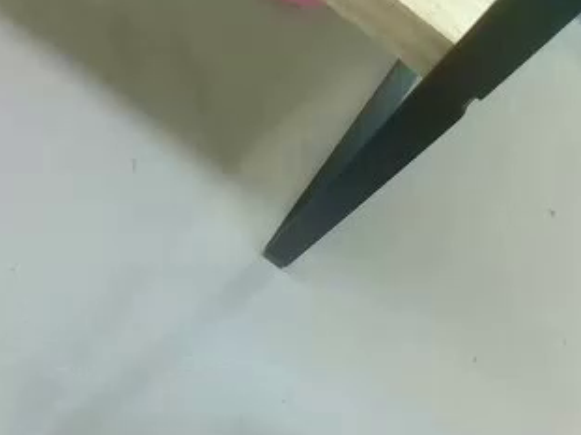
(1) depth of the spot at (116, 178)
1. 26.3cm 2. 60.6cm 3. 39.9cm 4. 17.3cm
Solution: 1
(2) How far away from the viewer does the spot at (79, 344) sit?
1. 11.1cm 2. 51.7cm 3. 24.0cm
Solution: 3
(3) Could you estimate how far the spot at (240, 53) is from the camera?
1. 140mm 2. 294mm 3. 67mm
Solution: 2
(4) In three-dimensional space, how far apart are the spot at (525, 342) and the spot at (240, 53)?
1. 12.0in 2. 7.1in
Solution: 2
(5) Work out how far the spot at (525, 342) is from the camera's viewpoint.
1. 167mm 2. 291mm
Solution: 2
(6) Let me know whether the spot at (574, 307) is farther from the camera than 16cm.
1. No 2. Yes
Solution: 2
